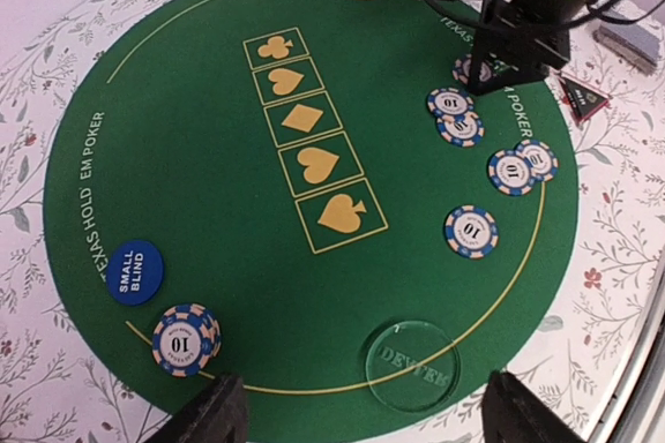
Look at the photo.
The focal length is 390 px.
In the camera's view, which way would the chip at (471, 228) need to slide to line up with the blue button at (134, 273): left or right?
left

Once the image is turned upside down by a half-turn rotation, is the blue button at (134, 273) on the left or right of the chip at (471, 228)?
right

